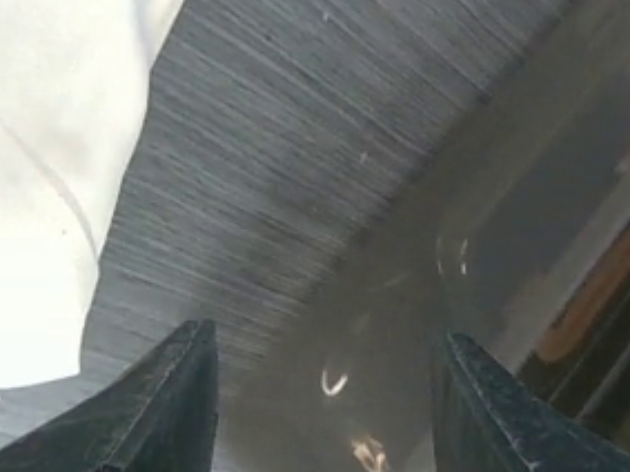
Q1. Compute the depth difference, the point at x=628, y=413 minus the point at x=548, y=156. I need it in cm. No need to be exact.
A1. 8

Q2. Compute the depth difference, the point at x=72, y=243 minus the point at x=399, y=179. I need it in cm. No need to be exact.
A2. -12

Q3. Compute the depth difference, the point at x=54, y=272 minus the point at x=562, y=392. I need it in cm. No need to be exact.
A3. -22

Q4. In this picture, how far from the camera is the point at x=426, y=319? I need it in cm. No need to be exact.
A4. 36

